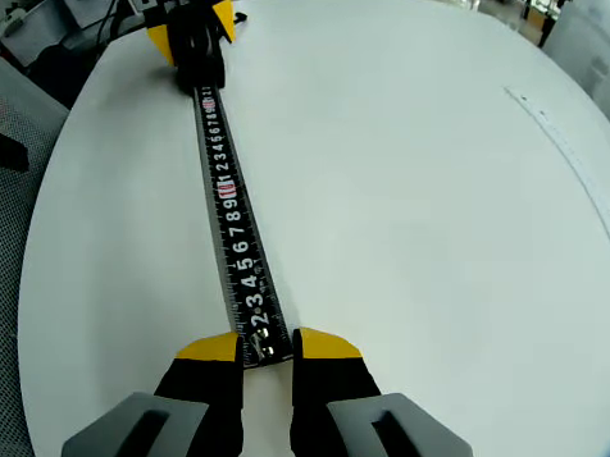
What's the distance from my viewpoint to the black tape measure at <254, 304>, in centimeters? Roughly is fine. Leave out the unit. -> 12
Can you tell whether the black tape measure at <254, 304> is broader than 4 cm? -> Nope.
